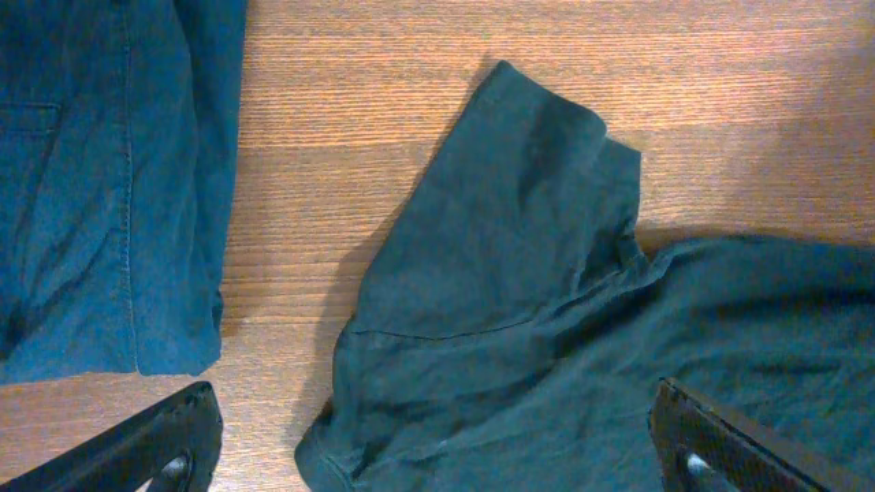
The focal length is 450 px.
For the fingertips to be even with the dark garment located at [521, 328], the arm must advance 15 cm.
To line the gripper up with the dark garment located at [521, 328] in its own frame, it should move 5 cm to the right and 9 cm down.
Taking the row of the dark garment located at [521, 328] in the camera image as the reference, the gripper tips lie below it.
